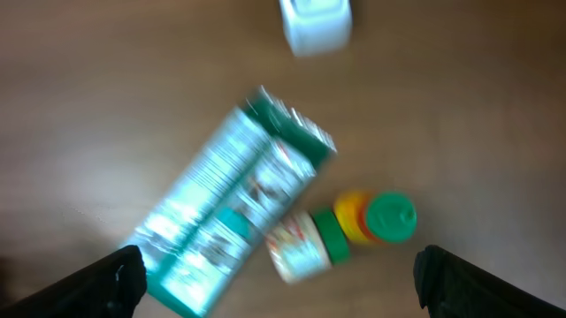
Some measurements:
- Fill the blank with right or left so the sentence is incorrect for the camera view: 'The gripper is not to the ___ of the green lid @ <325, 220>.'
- left
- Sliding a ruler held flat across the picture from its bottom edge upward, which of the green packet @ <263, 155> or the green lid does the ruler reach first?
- the green lid
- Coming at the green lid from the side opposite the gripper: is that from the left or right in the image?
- right
